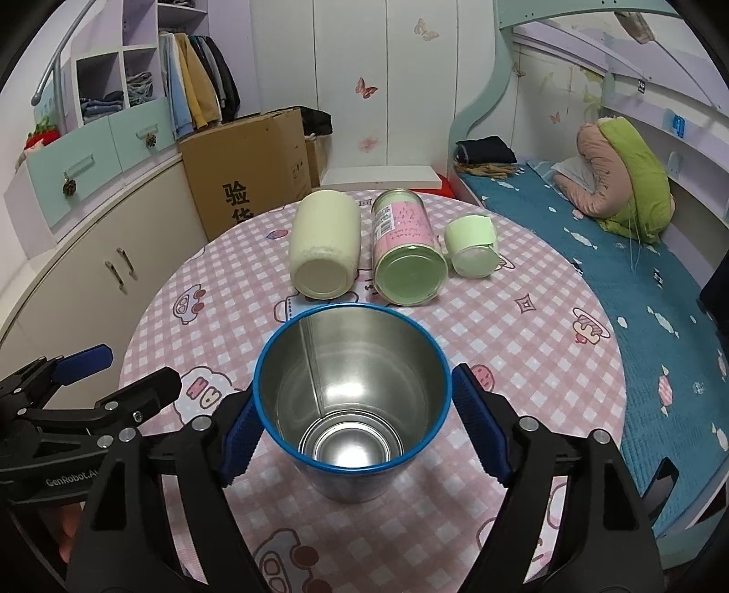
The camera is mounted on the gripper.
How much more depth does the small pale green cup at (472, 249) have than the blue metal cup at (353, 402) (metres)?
0.12
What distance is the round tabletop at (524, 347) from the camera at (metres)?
0.22
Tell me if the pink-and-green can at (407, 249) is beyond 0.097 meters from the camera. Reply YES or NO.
YES.
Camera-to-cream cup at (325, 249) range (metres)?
0.24
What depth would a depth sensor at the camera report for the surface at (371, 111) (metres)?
1.36
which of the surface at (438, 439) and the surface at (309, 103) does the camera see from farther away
surface at (309, 103)
